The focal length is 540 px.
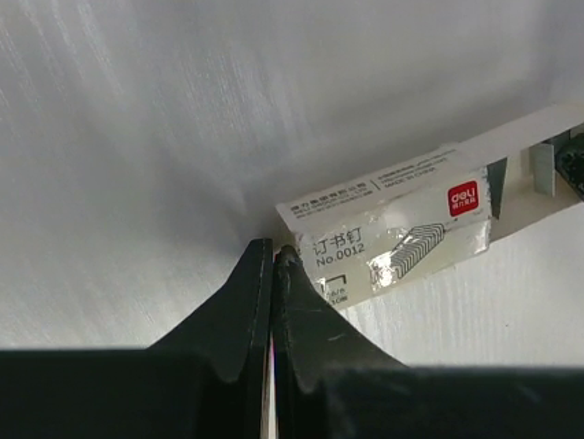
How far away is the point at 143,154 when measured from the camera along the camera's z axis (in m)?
0.121

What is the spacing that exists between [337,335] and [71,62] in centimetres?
7.4

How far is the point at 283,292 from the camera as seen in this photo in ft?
0.350

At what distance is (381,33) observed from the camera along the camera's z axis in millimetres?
129

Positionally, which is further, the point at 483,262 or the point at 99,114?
the point at 483,262

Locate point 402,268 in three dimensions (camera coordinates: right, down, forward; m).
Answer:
(0.030, 0.013, 0.147)

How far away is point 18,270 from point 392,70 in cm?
10.4

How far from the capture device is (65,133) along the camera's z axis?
0.366 ft

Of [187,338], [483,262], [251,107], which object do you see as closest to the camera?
[187,338]

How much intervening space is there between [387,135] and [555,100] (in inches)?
2.31

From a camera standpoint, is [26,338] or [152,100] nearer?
[152,100]

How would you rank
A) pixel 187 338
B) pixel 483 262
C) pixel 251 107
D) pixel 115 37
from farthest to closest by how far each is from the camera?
pixel 483 262
pixel 251 107
pixel 115 37
pixel 187 338

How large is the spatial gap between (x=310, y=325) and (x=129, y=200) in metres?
0.060

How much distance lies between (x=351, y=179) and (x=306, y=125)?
23mm

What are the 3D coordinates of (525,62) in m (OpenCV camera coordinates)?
(0.066, -0.044, 0.151)

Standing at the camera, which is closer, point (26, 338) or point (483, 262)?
point (26, 338)

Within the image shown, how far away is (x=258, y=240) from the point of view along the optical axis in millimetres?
146

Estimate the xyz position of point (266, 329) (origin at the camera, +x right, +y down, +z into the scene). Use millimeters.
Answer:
(-4, 18, 90)

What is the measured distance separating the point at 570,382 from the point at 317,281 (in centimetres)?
10.5

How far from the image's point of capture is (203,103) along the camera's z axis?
0.395ft

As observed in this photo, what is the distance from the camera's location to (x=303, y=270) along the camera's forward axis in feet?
0.401

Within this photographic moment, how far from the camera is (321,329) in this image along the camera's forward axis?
88 mm

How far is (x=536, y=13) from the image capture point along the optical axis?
143 mm
